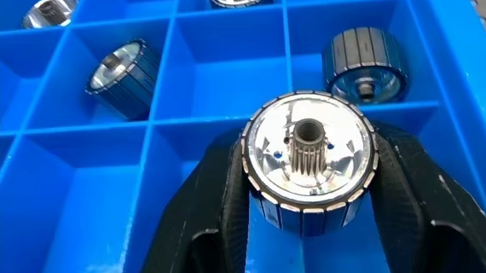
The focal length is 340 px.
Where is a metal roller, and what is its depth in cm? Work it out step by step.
Location: (309, 145)
Opposite edges: (289, 94), (336, 229)
Span in the image = √((336 - 289)² + (229 - 94)²) = 143 px
Real span ≈ 3.8 cm
Distance from the camera = focal length × real span / span in the image = 340 × 3.8 / 143 = 9.0 cm
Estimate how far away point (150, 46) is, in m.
0.16
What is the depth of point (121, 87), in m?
0.14
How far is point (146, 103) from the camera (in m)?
0.15
